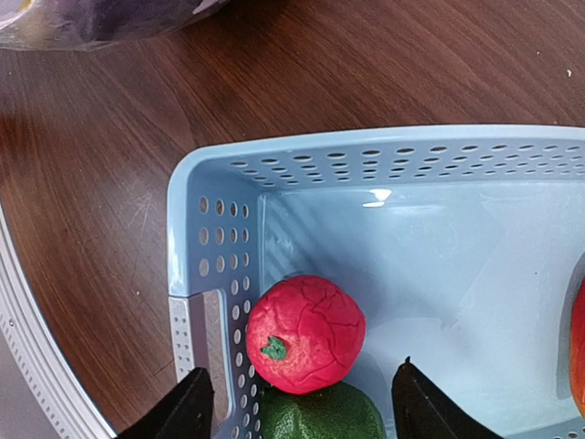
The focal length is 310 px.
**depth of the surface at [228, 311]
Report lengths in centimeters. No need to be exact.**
~16 cm

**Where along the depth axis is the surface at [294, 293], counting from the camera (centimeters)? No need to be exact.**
~14 cm

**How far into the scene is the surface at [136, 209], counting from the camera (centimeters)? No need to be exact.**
~23 cm

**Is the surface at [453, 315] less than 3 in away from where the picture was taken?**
no

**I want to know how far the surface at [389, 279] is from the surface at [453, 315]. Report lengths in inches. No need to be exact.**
~2 in

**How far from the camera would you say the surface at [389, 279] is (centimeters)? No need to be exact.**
~19 cm

